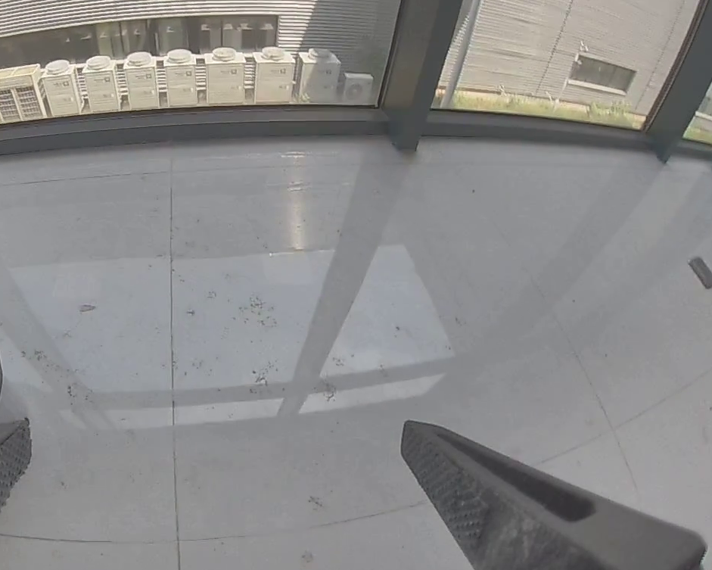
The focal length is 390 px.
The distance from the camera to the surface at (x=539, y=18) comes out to 110.2 cm.
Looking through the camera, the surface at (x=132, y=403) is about 53.1 cm away.
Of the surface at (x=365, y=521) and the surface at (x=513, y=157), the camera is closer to the surface at (x=365, y=521).
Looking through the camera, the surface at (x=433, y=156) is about 115.7 cm away.
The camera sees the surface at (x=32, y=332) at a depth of 52.8 cm.
